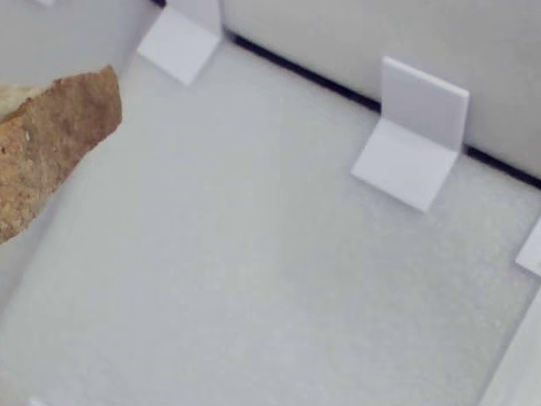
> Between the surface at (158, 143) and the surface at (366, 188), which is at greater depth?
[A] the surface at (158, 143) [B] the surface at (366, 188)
A
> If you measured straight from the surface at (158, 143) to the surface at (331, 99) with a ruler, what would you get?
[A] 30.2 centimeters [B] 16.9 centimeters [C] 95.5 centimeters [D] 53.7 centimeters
B
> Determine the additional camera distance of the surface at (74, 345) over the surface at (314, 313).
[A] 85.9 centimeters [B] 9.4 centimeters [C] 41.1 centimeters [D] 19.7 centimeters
B
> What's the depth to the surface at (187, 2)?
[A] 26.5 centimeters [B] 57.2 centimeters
B
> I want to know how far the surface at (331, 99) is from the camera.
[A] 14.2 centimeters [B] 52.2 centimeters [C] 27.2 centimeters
B
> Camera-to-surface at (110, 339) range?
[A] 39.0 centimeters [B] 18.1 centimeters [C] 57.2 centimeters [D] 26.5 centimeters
C
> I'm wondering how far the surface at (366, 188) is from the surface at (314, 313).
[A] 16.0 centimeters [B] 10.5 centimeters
B
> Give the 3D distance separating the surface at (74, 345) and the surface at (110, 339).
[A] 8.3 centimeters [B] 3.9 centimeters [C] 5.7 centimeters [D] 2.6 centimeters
B
